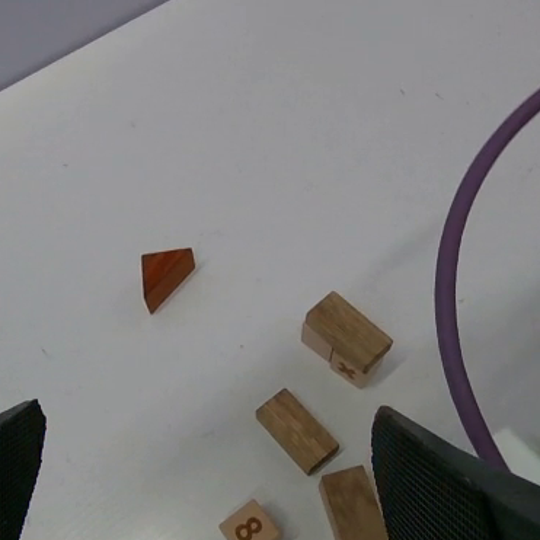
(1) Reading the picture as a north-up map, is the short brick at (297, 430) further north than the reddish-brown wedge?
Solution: no
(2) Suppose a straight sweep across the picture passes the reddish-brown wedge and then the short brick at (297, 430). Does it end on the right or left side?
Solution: right
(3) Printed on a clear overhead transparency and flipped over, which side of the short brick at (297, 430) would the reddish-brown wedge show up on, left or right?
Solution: right
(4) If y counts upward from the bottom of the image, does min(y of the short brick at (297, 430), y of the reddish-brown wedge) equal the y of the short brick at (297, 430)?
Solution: yes
